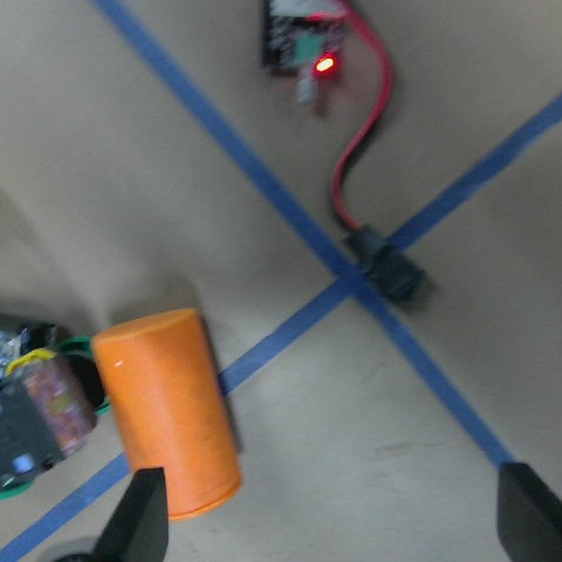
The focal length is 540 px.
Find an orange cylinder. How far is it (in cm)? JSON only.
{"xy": [156, 365], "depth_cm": 22.1}
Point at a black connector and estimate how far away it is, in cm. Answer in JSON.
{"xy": [395, 275], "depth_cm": 24.0}
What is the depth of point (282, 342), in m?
0.258
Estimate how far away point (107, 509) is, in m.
0.268
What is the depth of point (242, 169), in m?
0.249
